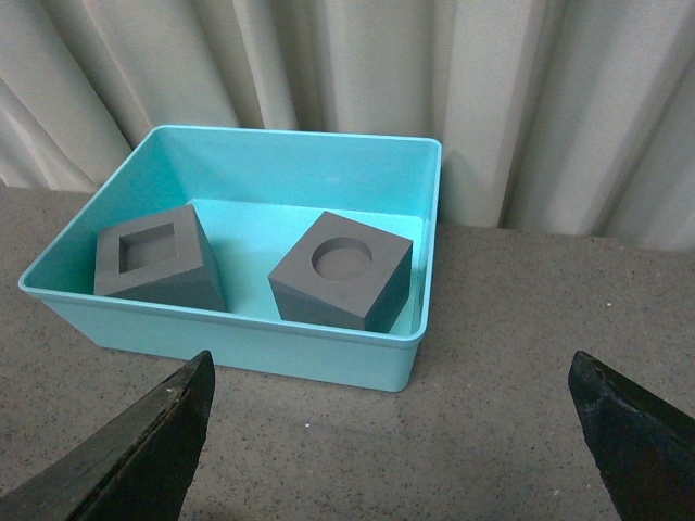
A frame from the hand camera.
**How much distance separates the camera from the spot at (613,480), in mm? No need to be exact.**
86 millimeters.

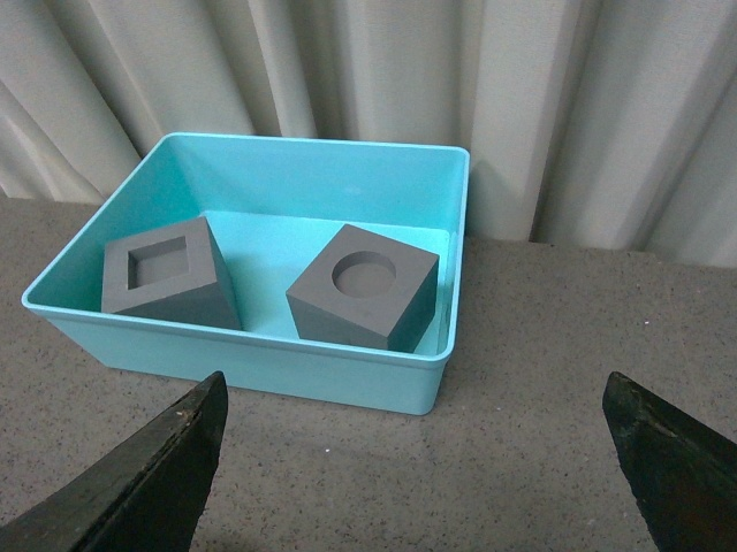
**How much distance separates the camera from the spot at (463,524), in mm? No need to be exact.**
308 millimeters.

